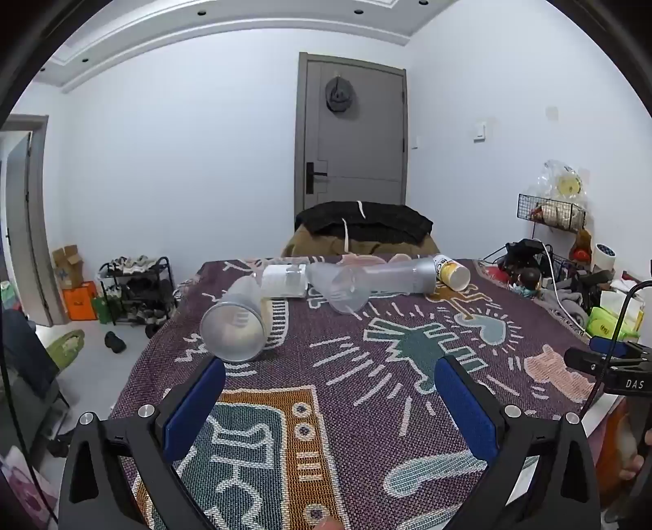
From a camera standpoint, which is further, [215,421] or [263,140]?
[263,140]

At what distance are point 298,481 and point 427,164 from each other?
1.832 m

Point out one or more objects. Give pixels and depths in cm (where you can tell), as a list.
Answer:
- clear cup (342, 292)
- white-banded cup (283, 281): 46.7 cm

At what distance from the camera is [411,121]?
5.233ft

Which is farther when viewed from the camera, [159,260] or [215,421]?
[159,260]

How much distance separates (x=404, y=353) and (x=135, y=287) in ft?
6.454

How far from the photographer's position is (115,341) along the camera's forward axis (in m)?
1.246

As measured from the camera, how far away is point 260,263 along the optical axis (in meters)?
0.608

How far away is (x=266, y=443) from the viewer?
0.196 meters

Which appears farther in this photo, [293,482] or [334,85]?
[334,85]

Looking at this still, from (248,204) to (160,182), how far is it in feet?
2.412

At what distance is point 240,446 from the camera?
18.9cm

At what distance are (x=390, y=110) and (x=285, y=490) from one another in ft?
7.127

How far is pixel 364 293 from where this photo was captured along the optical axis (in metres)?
0.446

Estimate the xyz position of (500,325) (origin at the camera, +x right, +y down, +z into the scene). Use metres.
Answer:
(0.326, 0.081, 0.389)

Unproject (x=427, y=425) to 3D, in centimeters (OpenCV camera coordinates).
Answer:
(10.3, 14.8, 21.6)

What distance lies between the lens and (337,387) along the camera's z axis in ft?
0.904

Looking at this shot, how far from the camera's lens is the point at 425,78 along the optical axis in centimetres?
126.7
